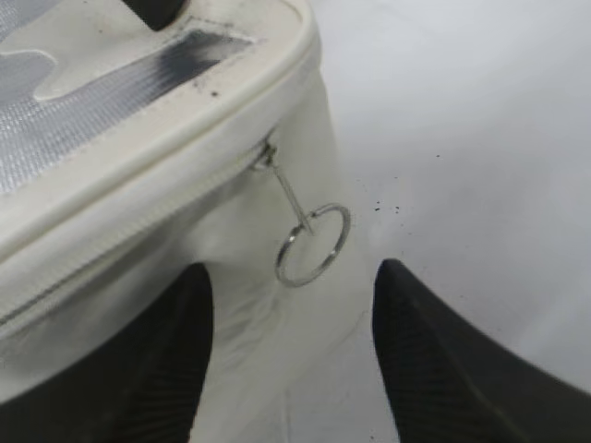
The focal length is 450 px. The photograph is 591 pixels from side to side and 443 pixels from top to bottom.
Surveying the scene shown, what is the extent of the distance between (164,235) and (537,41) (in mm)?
311

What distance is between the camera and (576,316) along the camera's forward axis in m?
0.21

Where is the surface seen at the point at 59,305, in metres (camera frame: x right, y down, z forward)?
(-0.057, 0.024, 0.109)

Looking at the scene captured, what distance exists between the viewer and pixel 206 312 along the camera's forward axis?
113 mm

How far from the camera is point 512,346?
0.696 feet

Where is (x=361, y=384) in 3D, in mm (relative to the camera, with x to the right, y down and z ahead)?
(30, 86, 217)

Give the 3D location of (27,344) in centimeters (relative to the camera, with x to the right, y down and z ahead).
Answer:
(-6.6, 3.4, 11.2)

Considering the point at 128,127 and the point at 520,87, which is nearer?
the point at 128,127

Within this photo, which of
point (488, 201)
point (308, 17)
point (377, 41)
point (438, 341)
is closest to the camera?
point (438, 341)

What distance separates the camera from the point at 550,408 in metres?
0.06

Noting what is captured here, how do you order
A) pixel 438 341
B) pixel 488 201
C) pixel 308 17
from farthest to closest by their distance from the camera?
pixel 488 201
pixel 308 17
pixel 438 341

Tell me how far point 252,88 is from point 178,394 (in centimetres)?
6.9

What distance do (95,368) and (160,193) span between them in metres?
0.04

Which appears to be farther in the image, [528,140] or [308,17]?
[528,140]

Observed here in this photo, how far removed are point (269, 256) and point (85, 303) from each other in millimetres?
62

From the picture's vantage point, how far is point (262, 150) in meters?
0.11

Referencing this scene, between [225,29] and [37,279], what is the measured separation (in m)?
0.08

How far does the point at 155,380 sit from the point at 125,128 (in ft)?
0.19

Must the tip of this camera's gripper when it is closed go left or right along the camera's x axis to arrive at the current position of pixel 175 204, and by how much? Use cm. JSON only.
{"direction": "left", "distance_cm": 2.7}

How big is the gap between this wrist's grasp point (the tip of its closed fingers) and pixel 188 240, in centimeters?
3.4

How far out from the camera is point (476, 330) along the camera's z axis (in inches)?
3.34

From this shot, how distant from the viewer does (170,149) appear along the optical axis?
0.10m

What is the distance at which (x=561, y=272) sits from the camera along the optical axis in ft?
0.74

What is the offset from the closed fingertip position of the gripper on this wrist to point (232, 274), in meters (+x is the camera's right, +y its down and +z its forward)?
(-0.020, -0.003, 0.027)

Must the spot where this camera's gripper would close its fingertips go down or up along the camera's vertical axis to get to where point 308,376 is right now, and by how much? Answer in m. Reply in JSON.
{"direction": "down", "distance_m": 0.059}

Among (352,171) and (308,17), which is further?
(352,171)

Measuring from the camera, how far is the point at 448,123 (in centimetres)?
29.8
